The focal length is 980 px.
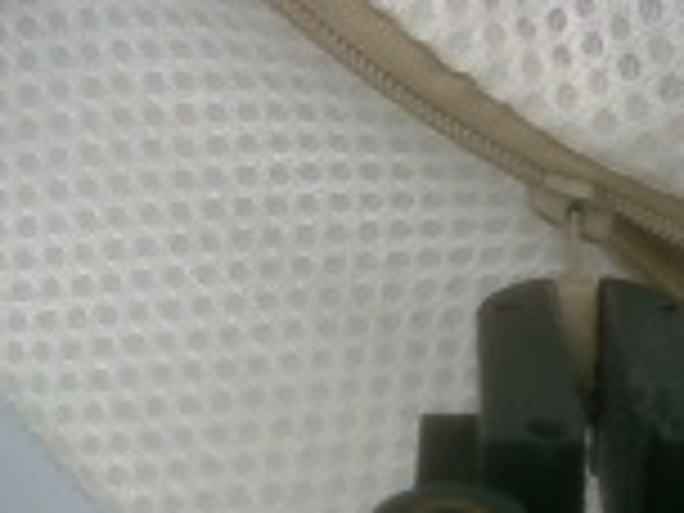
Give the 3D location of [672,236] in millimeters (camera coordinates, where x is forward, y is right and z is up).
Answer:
(92, 32, 2)

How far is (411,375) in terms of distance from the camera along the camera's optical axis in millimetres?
113

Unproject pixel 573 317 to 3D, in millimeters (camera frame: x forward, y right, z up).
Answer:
(92, 23, -6)

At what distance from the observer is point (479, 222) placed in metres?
0.10

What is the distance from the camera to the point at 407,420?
11.5 cm

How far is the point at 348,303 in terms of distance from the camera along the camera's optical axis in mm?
110

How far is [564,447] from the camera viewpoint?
71 mm

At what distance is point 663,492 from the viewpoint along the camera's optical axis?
0.225 ft

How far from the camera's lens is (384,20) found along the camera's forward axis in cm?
9.5

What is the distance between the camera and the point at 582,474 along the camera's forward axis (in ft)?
0.24

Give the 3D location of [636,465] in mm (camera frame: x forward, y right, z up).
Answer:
(71, 22, -16)

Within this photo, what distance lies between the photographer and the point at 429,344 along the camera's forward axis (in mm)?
111
